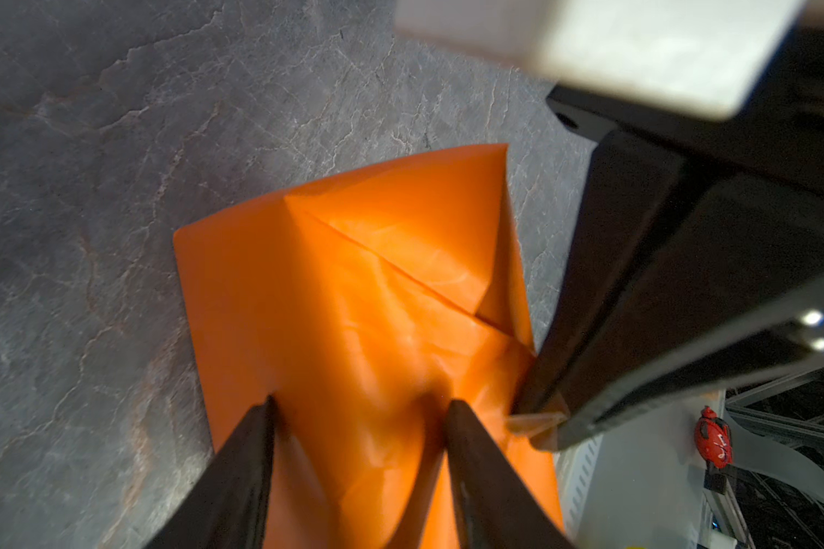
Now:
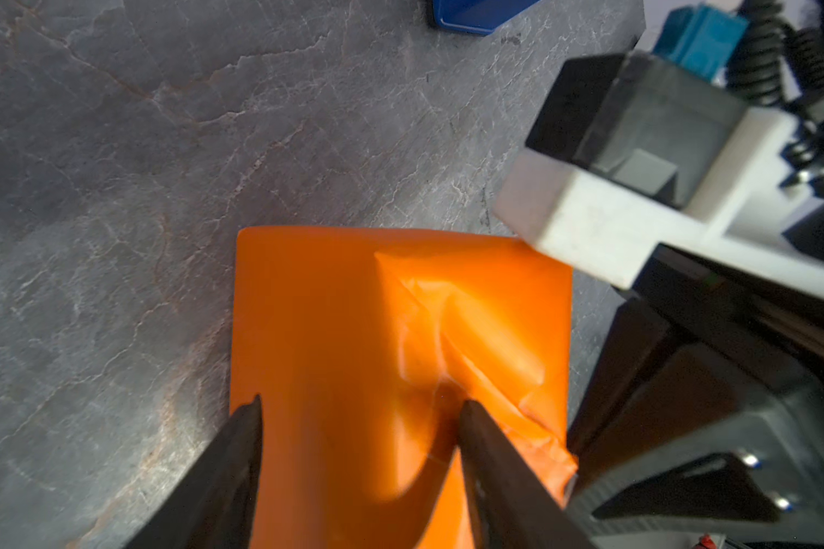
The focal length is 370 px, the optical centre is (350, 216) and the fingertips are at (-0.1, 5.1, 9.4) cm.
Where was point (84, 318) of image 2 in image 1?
[16, 366]
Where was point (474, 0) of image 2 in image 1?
out of view
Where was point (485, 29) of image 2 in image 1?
out of view
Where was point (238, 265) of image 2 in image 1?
[180, 269]
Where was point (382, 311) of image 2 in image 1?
[308, 256]
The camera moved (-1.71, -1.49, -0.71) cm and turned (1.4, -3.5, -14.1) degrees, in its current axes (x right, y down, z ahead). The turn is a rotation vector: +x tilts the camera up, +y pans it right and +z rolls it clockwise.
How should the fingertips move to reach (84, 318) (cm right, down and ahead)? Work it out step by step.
Same point in image 1: (16, 366)
Lens distortion: small
Without the rotation = (16, 366) rotated by (-1.4, 3.5, 14.1) degrees = (27, 289)
Shift in x = 27 - 84 = -57 px
Pixels from centre = 27 - 350 = -323 px
Depth = (focal length · move right - pixels from centre · move ahead) / shift = (370 · (-1.71) - (-323) · (-0.71)) / (-57) = (-632.7 - 229.33) / (-57) = -862.03 / (-57) = 15.1 cm
Right of the camera ≈ -10.9 cm
Down from the camera ≈ 3.9 cm
Offset = (right, down, depth) - fingertips = (-10.9, 3.9, 15.1) - (-0.1, 5.1, 9.4) = (-10.8, -1.2, 5.7) cm
Would closing now pinch that exact spot? no
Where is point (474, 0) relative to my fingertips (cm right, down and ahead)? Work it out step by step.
Same point in image 1: out of view, so can't triangulate
Depth ≈ 22.9 cm
Right of the camera ≈ 7.6 cm
Down from the camera ≈ -12.5 cm
Offset = (right, down, depth) - fingertips = (7.6, -12.5, 22.9) - (-0.1, 5.1, 9.4) = (7.7, -17.6, 13.5) cm
Would closing now pinch that exact spot? no
